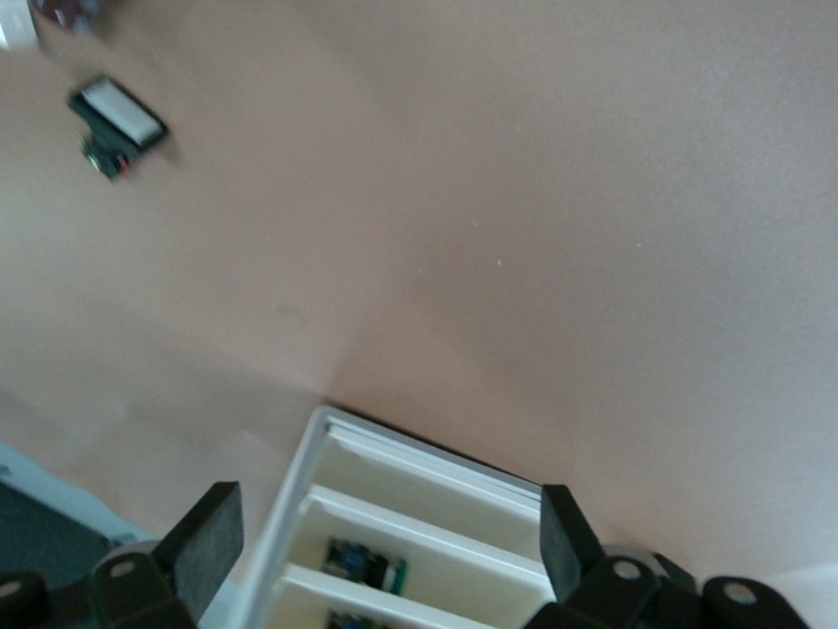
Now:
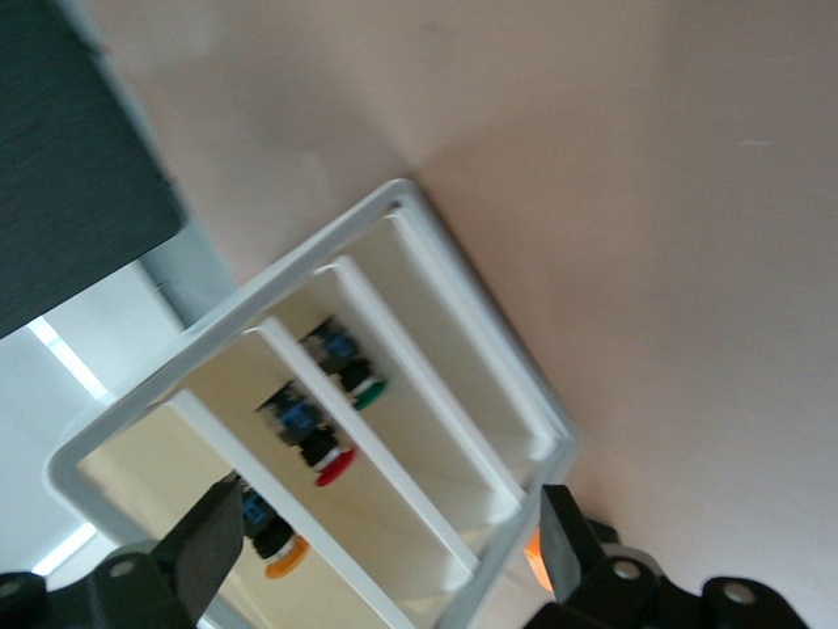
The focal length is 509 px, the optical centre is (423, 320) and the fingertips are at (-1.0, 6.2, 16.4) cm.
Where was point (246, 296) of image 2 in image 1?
[260, 560]
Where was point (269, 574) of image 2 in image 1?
out of view
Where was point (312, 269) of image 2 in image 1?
[297, 508]
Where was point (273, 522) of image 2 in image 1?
out of view
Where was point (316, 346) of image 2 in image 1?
[335, 570]
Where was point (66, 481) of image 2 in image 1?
out of view
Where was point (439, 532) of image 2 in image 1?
out of view
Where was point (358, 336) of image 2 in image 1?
[359, 540]
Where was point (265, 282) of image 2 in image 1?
[268, 540]
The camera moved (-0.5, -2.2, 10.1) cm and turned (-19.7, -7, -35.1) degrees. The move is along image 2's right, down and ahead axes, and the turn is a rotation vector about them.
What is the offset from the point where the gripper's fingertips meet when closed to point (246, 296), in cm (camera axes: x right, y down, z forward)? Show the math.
Same point in image 1: (260, 560)
Lens distortion: small
With the camera's turn undone = (260, 560) rotated by (19.7, 7, 35.1) degrees = (284, 271)
Parallax in x = 284 - 246 = 38 px
Pixels from centre = 284 - 423 = -139 px
Depth = (focal length * move right - pixels from centre * move ahead) / parallax = (509 * (-0.5) - (-139) * 10.1) / 38 = (-254.5 - (-1403.9)) / 38 = 1149.4 / 38 = 30.2 cm
Right of the camera = (x - centre x) * depth / focal length = (246 - 423) * 30.2 / 509 = -10.5 cm
Down from the camera = (y - centre y) * depth / focal length = (296 - 320) * 30.2 / 509 = -1.4 cm
Offset = (right, down, depth) - fingertips = (-10.5, -1.4, 30.2) - (-1.0, 6.2, 16.4) = (-9.5, -7.6, 13.8) cm
Between the fingers? no
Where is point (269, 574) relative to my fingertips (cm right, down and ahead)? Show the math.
Same point in image 1: out of view, so can't triangulate
Estimated depth ≈ 35.1 cm
Right of the camera ≈ -10.7 cm
Down from the camera ≈ 17.7 cm
Offset = (right, down, depth) - fingertips = (-10.7, 17.7, 35.1) - (-1.0, 6.2, 16.4) = (-9.7, 11.5, 18.7) cm
Between the fingers? no
